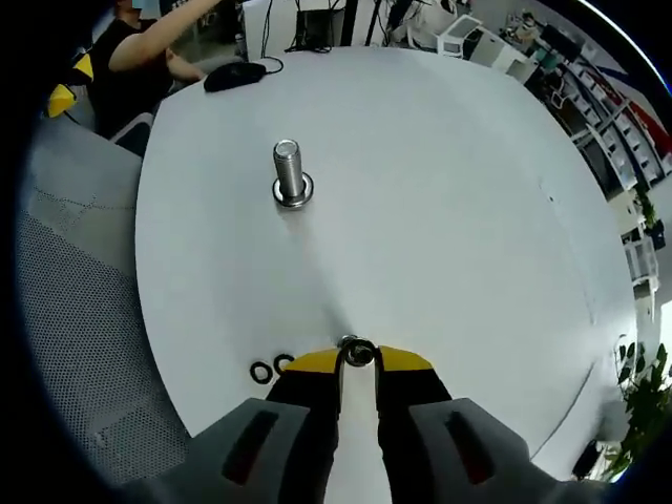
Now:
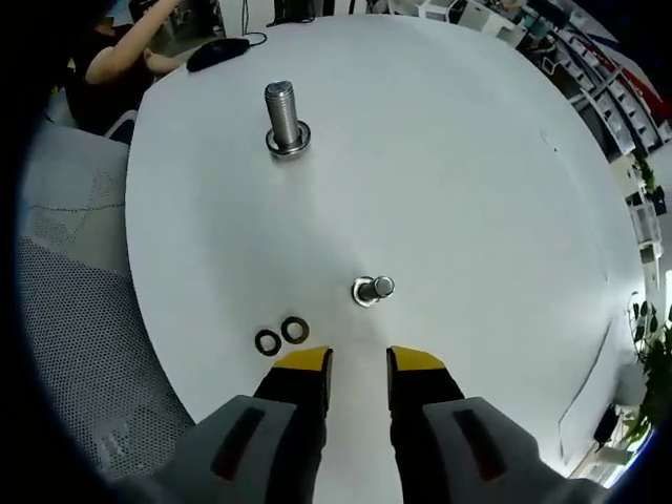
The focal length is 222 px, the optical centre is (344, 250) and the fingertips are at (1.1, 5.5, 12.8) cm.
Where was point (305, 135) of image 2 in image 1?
[308, 189]
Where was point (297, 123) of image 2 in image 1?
[302, 177]
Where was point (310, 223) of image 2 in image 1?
[307, 273]
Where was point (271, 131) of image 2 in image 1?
[277, 181]
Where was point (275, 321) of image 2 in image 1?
[269, 356]
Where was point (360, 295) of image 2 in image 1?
[345, 344]
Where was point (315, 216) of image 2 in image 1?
[312, 268]
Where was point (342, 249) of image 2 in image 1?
[336, 298]
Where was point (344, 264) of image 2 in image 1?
[336, 314]
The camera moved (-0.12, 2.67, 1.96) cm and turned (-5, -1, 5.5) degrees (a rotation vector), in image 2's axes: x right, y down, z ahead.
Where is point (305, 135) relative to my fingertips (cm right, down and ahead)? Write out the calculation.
Match in image 1: (308, 189)
Lens distortion: too large to triangulate
Estimated depth ≈ 15.7 cm
Right of the camera ≈ -3.1 cm
Down from the camera ≈ -9.1 cm
From the fingertips = (right, down, depth) - fingertips = (-3.1, -9.1, 15.7) - (1.1, 5.5, 12.8) = (-4.2, -14.6, 2.9) cm
Between the fingers? no
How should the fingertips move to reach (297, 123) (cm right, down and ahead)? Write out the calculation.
Match in image 1: (302, 177)
Lens distortion: too large to triangulate
Estimated depth ≈ 14.5 cm
Right of the camera ≈ -3.5 cm
Down from the camera ≈ -9.6 cm
From the fingertips = (right, down, depth) - fingertips = (-3.5, -9.6, 14.5) - (1.1, 5.5, 12.8) = (-4.6, -15.1, 1.7) cm
Between the fingers? no
